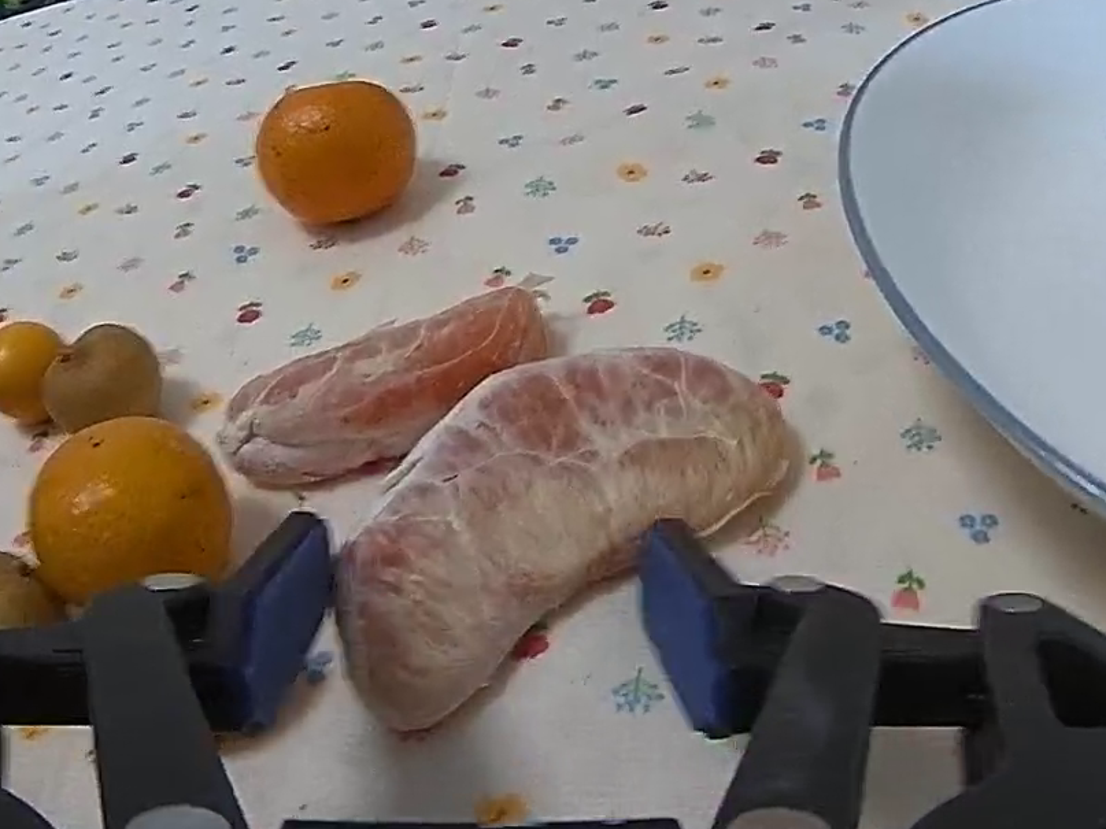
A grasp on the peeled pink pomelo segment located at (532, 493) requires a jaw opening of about 0.038 m.
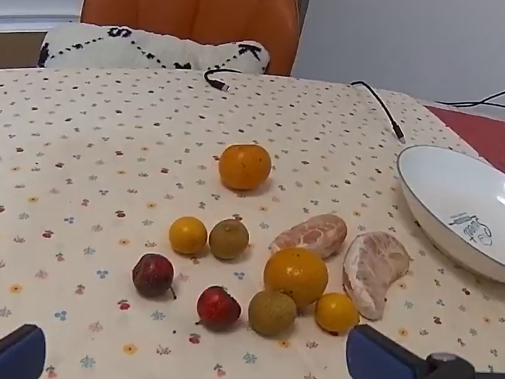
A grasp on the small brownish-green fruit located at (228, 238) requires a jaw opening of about 0.028 m.
